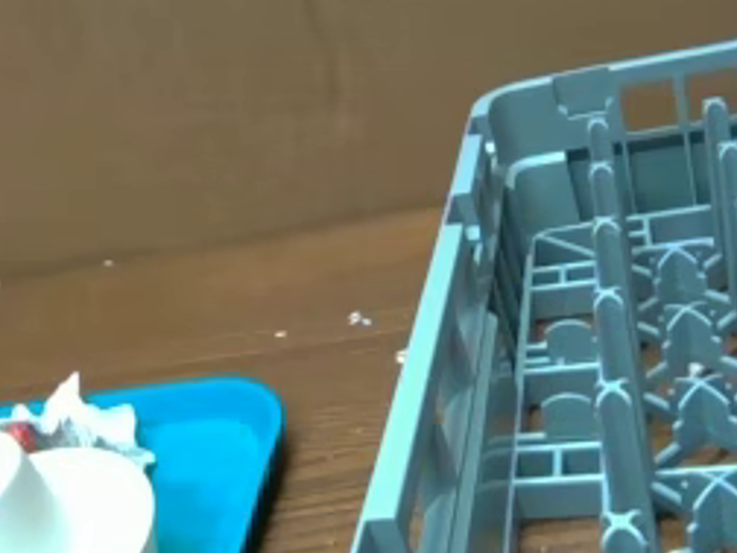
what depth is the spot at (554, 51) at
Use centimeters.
Somewhere near 58.4 centimeters.
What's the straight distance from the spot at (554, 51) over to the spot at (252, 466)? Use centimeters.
Approximately 31.9 centimeters.
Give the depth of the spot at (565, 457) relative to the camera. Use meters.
I'd estimate 0.365 meters.
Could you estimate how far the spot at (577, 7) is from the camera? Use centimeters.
Roughly 56.8 centimeters.
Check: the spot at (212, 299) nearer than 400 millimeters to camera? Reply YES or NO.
NO
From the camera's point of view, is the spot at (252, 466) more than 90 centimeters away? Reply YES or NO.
NO
